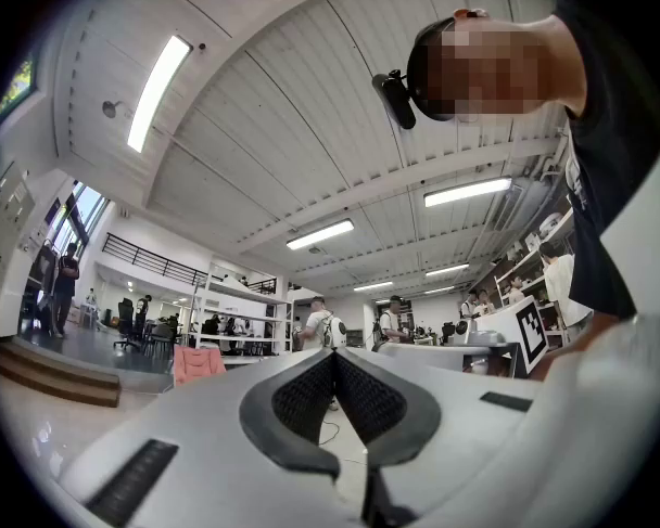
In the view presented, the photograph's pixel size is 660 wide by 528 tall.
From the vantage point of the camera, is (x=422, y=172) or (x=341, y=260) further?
(x=341, y=260)

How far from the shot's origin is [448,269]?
13.103 ft

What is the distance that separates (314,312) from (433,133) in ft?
9.106

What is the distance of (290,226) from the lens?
2601 millimetres

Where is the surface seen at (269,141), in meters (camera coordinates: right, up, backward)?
(-0.653, 1.315, -1.466)

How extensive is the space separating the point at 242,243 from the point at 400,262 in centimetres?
403.5

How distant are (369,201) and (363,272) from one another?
2.972 metres

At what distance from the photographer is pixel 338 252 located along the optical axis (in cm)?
384.8

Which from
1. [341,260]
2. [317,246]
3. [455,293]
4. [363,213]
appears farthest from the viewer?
[455,293]

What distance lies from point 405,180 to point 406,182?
1.26 inches

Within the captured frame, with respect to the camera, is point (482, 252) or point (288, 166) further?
point (482, 252)

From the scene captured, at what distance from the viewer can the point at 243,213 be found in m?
2.493

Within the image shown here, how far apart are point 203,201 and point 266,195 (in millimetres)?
1077

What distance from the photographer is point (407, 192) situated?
84.93 inches

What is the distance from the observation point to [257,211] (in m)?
2.494

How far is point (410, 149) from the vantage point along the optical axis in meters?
1.544

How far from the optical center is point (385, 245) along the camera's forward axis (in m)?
3.590

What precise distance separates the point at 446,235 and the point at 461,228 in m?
0.372

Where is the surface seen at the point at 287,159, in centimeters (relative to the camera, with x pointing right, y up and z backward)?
(-50.6, 121.7, -169.8)

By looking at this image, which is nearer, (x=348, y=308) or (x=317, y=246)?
(x=317, y=246)

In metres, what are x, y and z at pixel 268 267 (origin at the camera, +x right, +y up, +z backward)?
(-1.653, -0.086, -4.265)

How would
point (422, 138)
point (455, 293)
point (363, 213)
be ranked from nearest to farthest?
point (422, 138) < point (363, 213) < point (455, 293)

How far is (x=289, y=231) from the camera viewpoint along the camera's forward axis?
9.996ft
